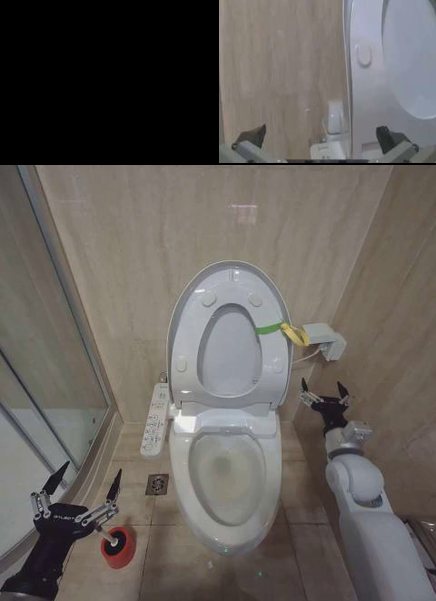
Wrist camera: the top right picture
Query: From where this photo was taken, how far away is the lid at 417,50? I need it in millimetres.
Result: 658
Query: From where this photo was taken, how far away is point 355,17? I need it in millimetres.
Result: 579
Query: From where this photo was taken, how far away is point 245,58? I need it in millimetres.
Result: 848
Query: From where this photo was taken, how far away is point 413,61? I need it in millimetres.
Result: 656
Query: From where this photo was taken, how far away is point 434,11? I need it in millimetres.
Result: 667
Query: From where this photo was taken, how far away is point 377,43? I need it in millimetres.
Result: 571
